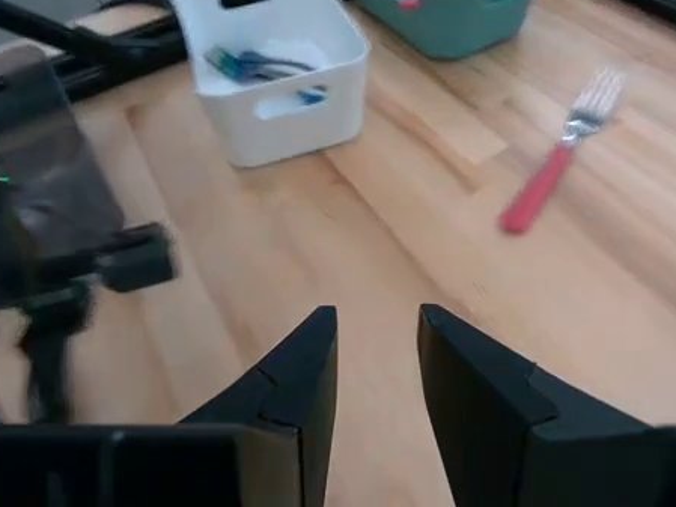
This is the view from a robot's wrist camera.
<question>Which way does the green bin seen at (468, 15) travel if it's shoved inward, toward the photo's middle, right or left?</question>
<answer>left</answer>
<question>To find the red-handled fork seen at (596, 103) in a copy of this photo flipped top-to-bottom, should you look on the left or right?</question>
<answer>right</answer>
